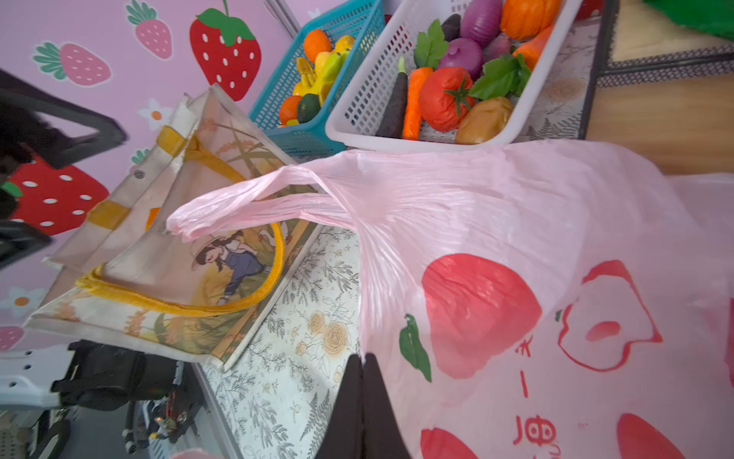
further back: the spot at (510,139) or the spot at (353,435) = the spot at (510,139)
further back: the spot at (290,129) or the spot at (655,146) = the spot at (290,129)
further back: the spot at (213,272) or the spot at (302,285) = the spot at (302,285)
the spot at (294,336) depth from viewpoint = 37.8 centimetres
